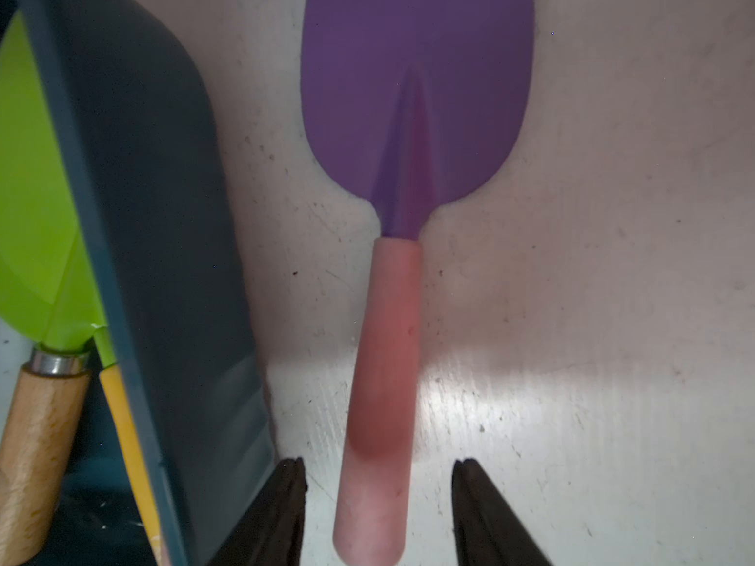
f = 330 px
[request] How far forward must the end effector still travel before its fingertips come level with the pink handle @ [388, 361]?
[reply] 0.023 metres.
